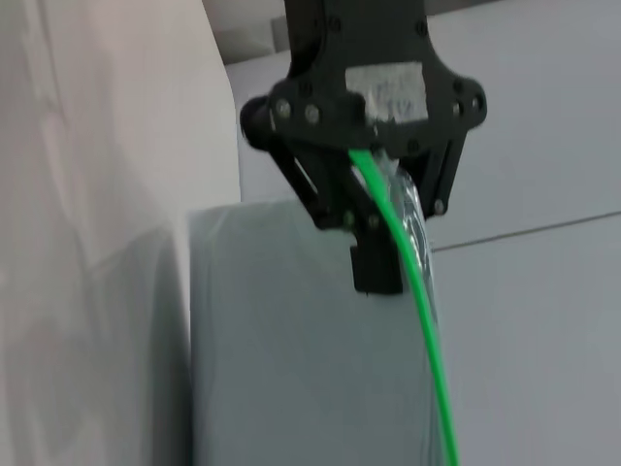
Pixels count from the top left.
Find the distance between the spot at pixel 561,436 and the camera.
442 millimeters
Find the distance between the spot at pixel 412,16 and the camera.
176 millimeters
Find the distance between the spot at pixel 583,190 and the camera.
573 millimeters
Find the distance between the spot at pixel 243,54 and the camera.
820 millimeters
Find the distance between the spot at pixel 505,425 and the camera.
456 millimeters
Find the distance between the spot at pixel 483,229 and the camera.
569 millimeters
